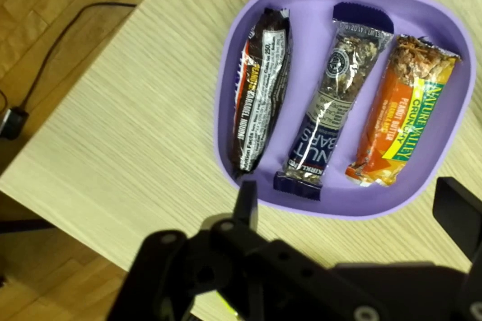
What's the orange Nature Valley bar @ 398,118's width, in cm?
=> around 4.3 centimetres
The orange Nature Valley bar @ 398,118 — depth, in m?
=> around 0.247 metres
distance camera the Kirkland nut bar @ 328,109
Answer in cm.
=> around 24.9 centimetres
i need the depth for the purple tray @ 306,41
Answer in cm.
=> around 25.1 centimetres
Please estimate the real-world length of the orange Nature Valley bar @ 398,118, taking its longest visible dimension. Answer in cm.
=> around 12.0 centimetres
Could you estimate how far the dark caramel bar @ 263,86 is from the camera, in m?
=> around 0.247 metres
